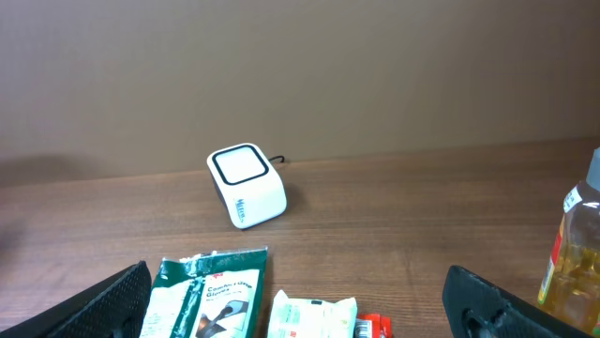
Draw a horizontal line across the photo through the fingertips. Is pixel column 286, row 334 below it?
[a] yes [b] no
a

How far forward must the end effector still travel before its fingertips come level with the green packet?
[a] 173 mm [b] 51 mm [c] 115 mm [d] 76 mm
a

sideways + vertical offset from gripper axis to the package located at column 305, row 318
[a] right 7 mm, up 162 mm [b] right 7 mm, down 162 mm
b

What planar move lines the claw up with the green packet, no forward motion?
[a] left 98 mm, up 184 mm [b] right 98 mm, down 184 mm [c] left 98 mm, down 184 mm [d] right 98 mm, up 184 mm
c

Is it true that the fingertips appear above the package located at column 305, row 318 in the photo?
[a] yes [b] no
a

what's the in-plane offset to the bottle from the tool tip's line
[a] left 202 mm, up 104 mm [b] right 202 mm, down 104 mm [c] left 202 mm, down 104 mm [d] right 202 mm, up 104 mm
b

